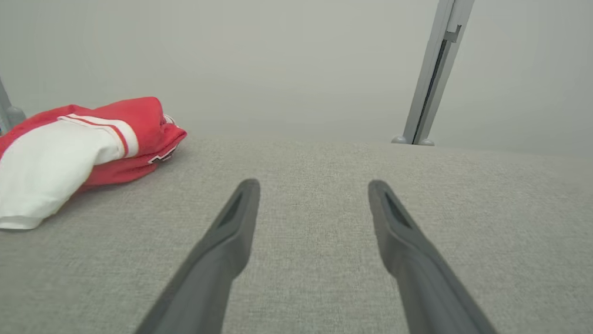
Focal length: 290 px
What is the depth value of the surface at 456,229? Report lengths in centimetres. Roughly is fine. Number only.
24

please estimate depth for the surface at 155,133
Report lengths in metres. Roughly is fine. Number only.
0.29

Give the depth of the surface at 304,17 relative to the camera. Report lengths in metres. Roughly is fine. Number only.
0.57

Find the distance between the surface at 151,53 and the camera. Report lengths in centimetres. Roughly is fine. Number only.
63

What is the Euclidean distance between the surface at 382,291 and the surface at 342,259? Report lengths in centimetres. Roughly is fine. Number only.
4

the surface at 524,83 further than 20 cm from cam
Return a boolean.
True

